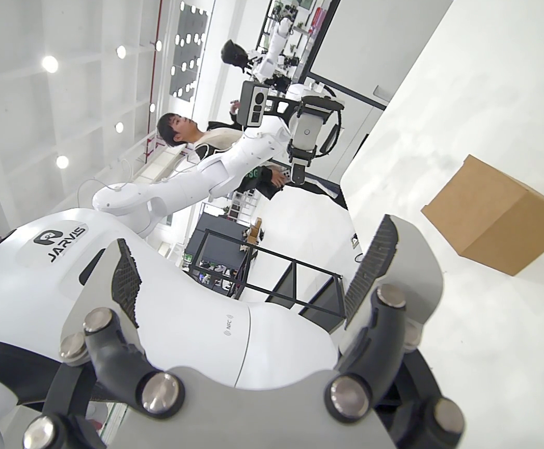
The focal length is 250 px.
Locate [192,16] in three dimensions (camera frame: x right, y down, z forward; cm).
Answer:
(-182.1, -471.0, 528.8)

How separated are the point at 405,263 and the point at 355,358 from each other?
35 millimetres

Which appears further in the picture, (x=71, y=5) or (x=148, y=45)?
(x=148, y=45)

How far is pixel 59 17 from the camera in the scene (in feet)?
10.955

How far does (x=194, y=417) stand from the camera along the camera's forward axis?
53 mm

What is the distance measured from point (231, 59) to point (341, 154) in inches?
66.70

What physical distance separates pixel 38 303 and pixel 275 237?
4.360 m

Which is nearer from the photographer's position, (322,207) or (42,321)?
(42,321)

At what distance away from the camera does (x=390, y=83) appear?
813mm

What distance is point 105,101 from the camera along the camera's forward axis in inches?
186.29

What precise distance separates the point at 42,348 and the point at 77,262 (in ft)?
0.362

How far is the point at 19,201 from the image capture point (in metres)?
3.777

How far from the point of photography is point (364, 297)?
86 millimetres

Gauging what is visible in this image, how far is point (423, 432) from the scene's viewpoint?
0.179ft

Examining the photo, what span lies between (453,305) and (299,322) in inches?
10.55

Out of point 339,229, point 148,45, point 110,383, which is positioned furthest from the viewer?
point 148,45

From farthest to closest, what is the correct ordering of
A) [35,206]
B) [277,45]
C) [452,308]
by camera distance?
[35,206], [277,45], [452,308]

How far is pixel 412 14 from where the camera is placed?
27.18 inches

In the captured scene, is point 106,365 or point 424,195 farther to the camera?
point 424,195

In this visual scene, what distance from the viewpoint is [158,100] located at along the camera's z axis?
613.0 cm

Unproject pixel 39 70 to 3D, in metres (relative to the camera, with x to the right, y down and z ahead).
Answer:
(-3.558, -2.353, 3.350)

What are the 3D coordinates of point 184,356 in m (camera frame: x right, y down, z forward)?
(-0.136, 0.199, 0.366)

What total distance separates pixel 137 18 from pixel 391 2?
626.3 centimetres
